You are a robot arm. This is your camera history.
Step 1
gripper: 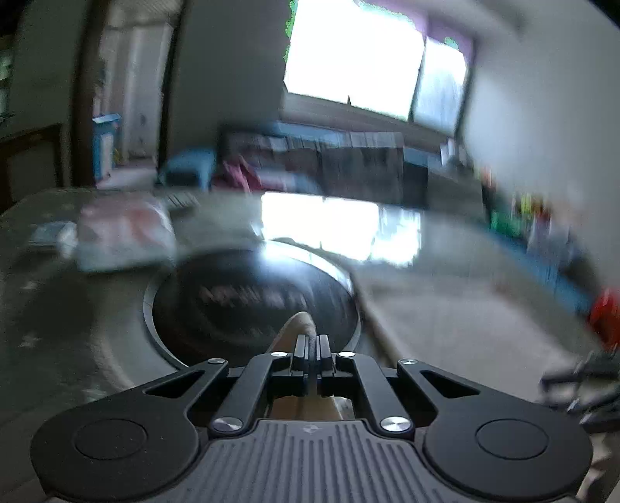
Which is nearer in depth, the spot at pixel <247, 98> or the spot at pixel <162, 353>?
The spot at pixel <162, 353>.
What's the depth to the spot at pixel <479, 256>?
0.56 m.
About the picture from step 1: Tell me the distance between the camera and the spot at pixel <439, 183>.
2.01 m.
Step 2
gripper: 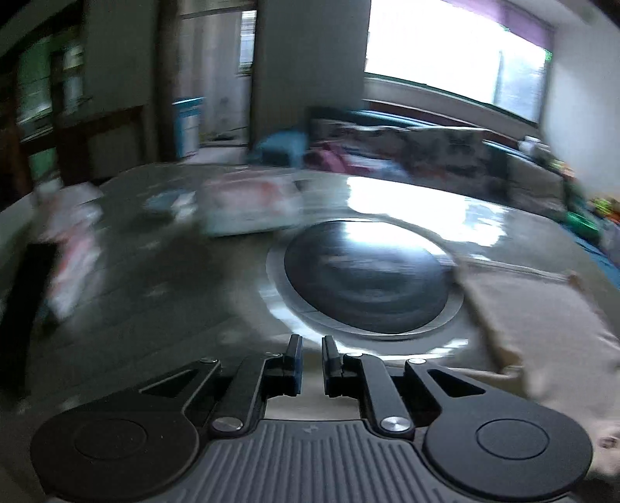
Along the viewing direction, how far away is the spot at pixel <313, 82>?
1.64 m.
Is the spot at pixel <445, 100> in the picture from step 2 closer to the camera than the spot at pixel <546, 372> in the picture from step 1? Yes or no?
No.
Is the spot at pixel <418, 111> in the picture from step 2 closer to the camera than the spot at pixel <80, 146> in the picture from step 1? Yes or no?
No.
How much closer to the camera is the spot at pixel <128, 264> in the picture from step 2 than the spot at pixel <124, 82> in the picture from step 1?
2.29 m.
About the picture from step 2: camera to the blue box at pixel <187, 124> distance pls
2.63 m.
